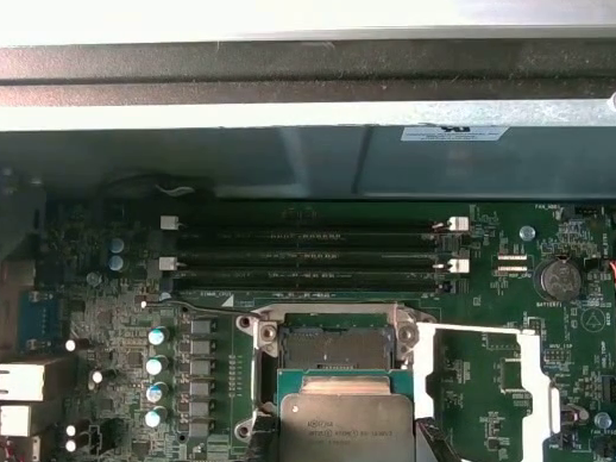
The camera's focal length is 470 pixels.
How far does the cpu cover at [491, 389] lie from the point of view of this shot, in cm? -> I'd say 23.5 centimeters.
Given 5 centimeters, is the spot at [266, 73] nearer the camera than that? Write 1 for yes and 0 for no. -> 0
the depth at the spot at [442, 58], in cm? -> 9.9 centimeters, roughly.
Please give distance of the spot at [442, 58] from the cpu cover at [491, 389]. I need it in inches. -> roughly 7.5 inches
